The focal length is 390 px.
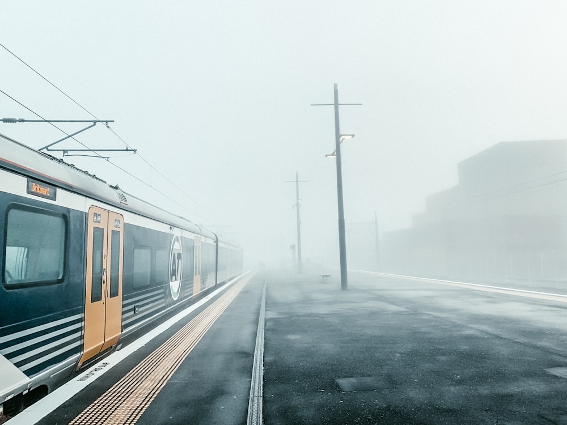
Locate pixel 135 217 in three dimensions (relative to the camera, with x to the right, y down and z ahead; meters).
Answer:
(-2.97, 0.10, 7.83)

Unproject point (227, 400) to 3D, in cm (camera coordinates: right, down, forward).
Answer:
(-69, 230, 479)

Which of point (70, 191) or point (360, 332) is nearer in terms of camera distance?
point (70, 191)

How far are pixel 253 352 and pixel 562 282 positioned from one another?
2586 centimetres

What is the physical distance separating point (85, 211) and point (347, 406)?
4.44 metres

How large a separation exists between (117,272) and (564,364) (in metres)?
7.30

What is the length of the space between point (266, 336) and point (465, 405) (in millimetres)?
4712

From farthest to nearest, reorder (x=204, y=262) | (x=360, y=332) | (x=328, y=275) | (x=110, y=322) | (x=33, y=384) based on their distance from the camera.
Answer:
(x=328, y=275), (x=204, y=262), (x=360, y=332), (x=110, y=322), (x=33, y=384)

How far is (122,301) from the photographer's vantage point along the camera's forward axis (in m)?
6.90

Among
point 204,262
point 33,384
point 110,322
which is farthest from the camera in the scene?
point 204,262

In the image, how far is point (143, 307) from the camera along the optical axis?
26.7 feet

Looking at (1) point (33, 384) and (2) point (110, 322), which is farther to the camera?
(2) point (110, 322)

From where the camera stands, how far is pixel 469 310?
12.0 m

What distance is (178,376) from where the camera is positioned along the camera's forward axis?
18.7 feet

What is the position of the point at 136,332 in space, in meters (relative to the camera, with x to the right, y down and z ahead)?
(-3.40, 2.77, 9.04)

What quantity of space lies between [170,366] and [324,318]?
5.55 meters

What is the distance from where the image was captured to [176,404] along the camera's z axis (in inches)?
183

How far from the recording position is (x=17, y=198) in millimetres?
4168

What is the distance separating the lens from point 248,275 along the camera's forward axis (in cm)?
4134

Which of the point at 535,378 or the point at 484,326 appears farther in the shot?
the point at 484,326

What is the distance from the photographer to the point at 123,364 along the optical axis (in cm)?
633

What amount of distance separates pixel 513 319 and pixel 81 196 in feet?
33.9

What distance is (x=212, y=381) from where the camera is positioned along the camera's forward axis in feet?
18.1
